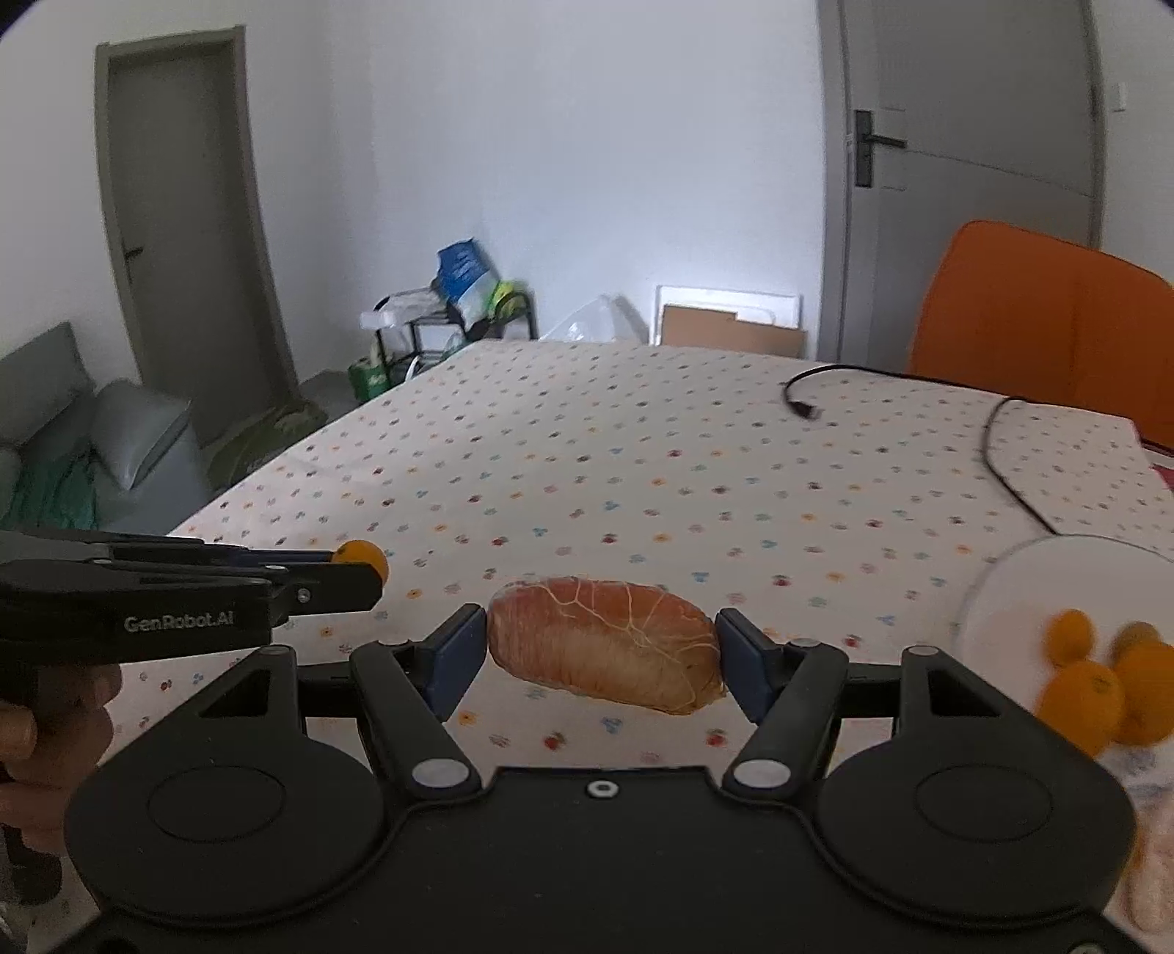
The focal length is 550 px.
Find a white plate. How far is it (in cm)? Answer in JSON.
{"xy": [1028, 580], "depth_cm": 17.8}
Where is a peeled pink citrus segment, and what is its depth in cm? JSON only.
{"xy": [610, 654], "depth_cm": 12.3}
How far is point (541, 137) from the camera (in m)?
1.557
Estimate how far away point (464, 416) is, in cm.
41.8
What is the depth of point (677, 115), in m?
1.364
